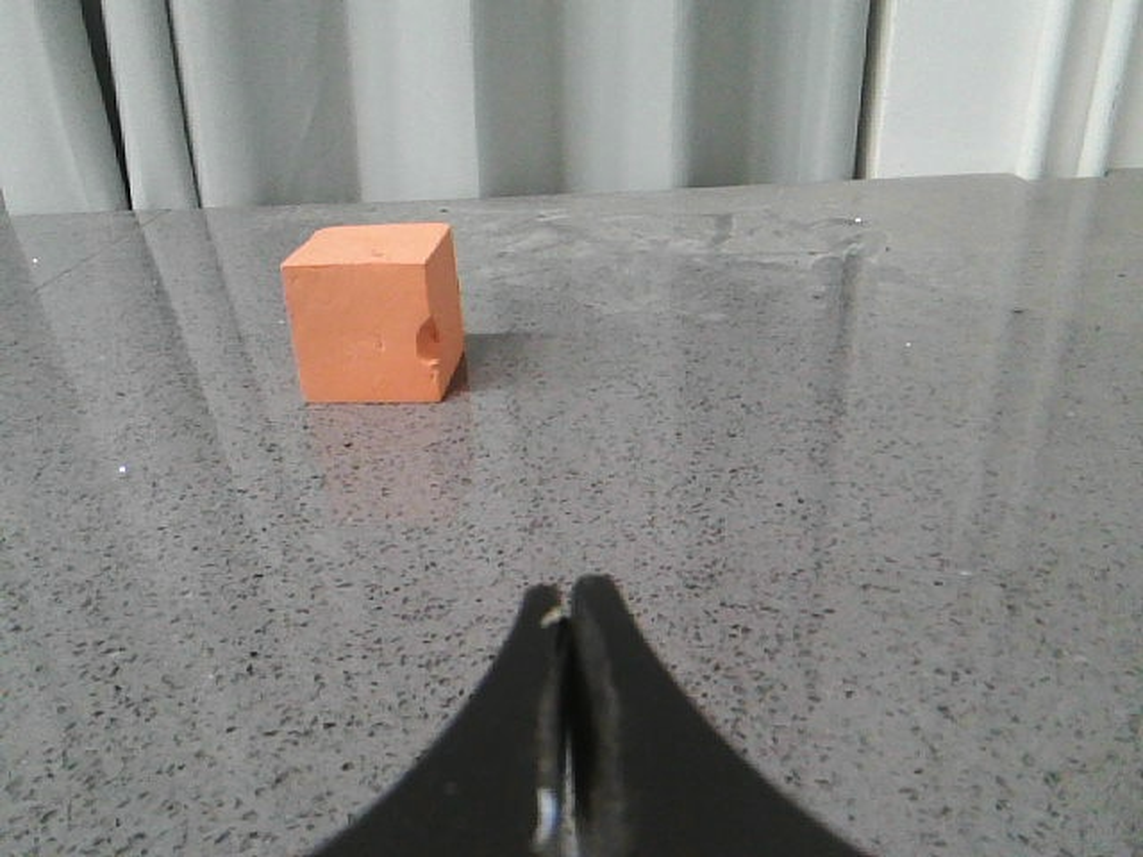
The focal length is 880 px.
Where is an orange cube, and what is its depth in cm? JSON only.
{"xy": [370, 290], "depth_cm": 35.4}
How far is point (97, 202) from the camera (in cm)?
71.0
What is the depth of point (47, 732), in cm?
21.6
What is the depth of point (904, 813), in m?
0.186
